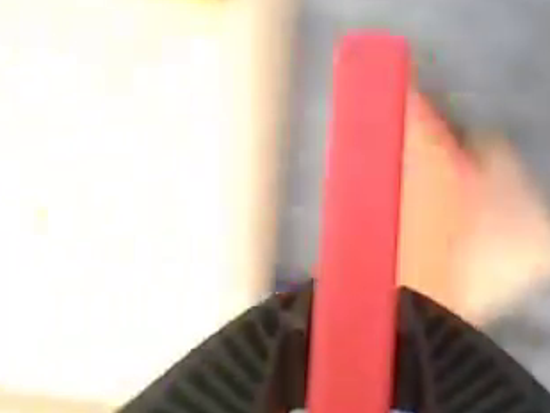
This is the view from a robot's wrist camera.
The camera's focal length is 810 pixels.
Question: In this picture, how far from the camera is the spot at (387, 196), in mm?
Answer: About 113 mm

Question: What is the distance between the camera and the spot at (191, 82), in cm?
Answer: About 17.6 cm

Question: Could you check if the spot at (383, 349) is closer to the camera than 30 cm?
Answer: Yes

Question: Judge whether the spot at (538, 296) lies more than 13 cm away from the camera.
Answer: Yes

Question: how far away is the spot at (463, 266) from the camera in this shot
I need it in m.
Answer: About 0.180 m

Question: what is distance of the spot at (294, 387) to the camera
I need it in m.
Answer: About 0.115 m

